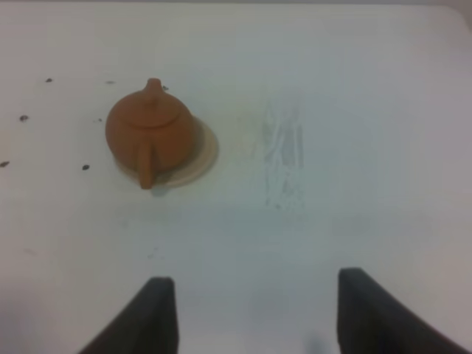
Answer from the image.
The sideways correction needed to align the end effector with the brown teapot is 7.3 centimeters to the left.
In the gripper's forward direction, the gap from the tips to the brown teapot measures 30.3 centimeters.
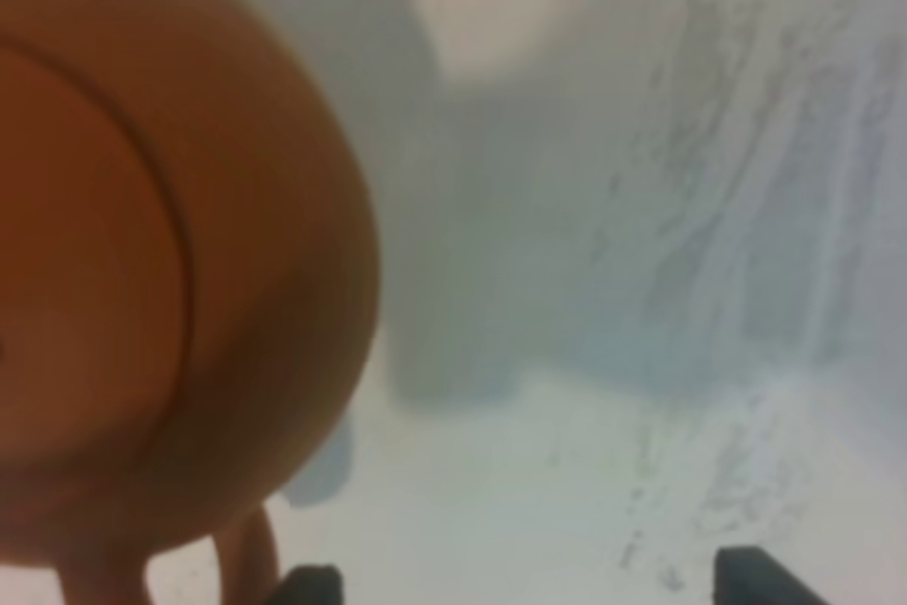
The sideways correction needed to align the end effector with the brown teapot is 3.8 centimeters to the left.
In the gripper's forward direction, the gap from the tips to the brown teapot measures 0.9 centimeters.
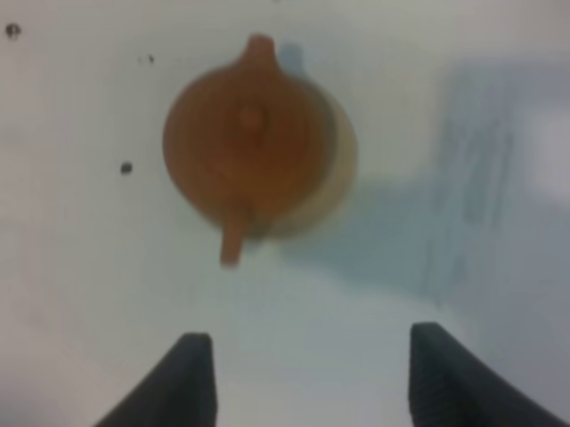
The sideways correction needed to align the end effector with the brown teapot is 1.8 centimeters to the left.
In the gripper's forward direction, the gap from the tips to the brown teapot measures 16.5 centimeters.
